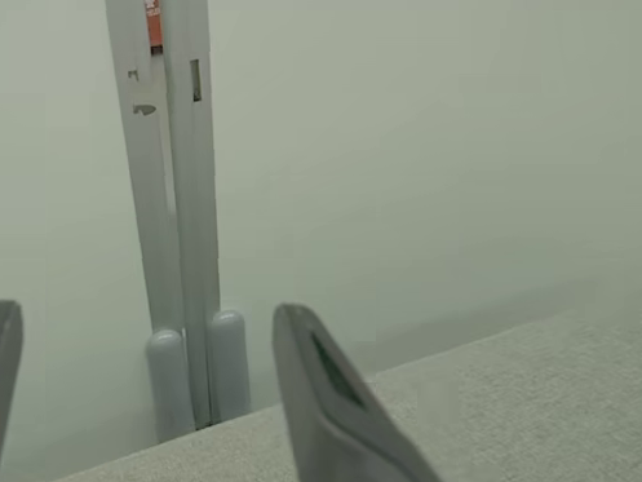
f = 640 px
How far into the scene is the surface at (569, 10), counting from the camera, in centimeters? 72.8 centimeters.
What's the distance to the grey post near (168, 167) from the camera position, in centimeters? 56.6 centimeters.
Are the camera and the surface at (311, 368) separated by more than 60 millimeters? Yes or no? Yes.
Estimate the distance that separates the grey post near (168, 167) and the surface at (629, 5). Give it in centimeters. 51.4 centimeters.
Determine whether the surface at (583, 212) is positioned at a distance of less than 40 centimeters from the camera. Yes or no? No.
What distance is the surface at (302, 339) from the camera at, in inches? 3.8 inches.
